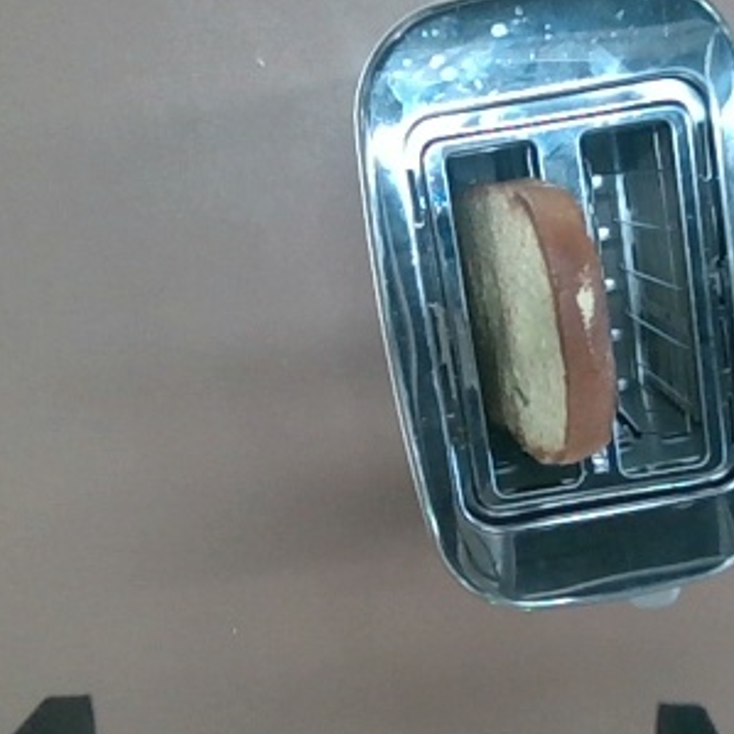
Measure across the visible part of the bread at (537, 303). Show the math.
True size ~ 10.1 cm
Opposite edges: (519, 181), (561, 462)
Size in pixels = sqrt((561 - 519)**2 + (462 - 181)**2) = 284 px
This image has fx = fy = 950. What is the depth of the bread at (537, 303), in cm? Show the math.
Distance from the camera = focal length * true size / size in pixels = 950 * 10.1 / 284 = 33.8 cm
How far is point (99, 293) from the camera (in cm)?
54.8
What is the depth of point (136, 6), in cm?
51.8
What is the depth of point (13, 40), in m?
0.520
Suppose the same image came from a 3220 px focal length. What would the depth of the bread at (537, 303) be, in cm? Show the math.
Distance from the camera = focal length * true size / size in pixels = 3220 * 10.1 / 284 = 114.5 cm
